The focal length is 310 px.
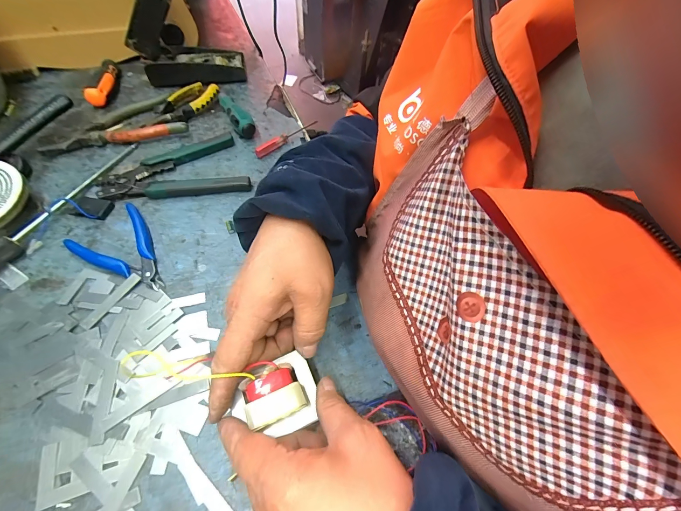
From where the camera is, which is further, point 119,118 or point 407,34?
point 119,118

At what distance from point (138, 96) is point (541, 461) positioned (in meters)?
0.694

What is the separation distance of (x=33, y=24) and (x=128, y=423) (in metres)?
0.734

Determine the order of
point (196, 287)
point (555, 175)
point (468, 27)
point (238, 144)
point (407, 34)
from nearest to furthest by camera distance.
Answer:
point (555, 175), point (468, 27), point (407, 34), point (196, 287), point (238, 144)

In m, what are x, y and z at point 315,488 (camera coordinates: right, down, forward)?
(-0.013, 0.122, 0.161)

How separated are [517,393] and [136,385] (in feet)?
0.992

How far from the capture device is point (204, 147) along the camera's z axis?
1.441 feet

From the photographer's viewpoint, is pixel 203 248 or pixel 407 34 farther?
pixel 203 248

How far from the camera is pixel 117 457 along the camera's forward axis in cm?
24.8

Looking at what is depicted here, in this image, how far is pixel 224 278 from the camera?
0.342 m

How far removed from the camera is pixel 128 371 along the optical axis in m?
0.280

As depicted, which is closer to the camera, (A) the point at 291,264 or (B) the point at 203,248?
(A) the point at 291,264

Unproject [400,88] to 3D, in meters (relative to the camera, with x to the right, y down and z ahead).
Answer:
(0.049, -0.137, 0.252)

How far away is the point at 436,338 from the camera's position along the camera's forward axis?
8.11 inches

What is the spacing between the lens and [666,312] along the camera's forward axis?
0.360 feet

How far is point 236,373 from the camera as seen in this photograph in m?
0.222

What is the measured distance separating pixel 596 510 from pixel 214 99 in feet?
2.059

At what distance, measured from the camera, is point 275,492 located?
16.0 cm

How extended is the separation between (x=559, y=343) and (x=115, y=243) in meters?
0.425

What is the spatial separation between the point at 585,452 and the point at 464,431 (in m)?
0.063

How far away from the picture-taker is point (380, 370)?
30.0 centimetres

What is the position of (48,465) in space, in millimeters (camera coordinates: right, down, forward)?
(-232, 167, 243)

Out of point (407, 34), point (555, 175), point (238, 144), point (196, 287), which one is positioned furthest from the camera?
point (238, 144)
